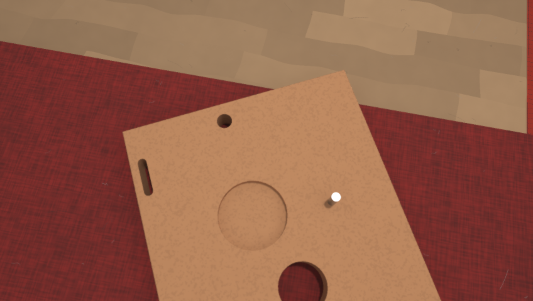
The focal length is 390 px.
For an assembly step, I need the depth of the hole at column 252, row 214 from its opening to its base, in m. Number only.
0.004
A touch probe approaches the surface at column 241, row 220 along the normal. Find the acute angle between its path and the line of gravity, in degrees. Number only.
0
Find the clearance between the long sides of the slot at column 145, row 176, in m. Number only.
0.006
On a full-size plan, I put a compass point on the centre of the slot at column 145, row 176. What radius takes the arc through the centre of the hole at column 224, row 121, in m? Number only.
0.064
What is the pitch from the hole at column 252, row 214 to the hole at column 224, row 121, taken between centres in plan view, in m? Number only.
0.067
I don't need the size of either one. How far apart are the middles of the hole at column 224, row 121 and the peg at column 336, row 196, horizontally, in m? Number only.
0.090
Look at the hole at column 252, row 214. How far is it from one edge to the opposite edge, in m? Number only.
0.045
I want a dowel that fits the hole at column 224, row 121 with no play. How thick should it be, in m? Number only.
0.010
